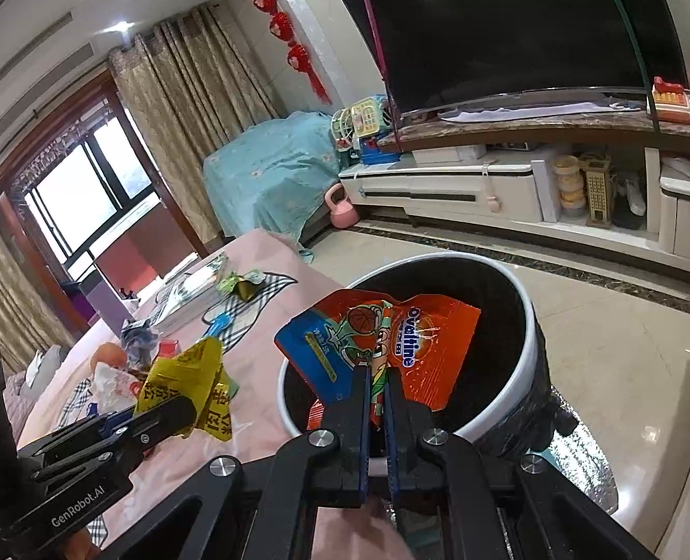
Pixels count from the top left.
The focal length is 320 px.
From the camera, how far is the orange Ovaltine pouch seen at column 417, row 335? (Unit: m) 0.126 m
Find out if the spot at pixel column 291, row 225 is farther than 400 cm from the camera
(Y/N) N
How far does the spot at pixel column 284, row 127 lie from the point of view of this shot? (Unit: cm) 192.6 cm
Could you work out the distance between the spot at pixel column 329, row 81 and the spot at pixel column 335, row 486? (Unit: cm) 202.7 cm
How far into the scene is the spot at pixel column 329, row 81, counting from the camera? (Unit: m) 1.661 m
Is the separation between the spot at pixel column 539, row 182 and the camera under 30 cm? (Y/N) N
